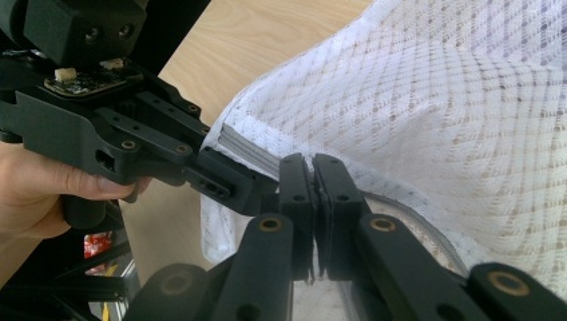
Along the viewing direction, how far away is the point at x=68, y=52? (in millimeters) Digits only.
107
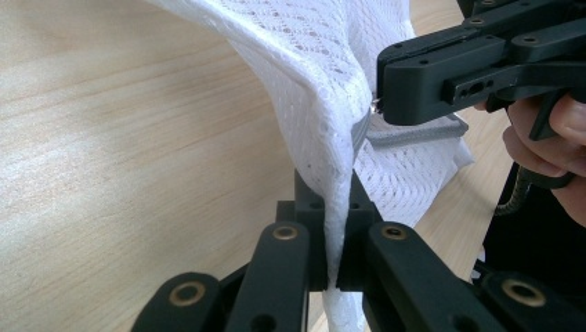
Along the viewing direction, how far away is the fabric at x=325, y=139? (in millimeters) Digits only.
82
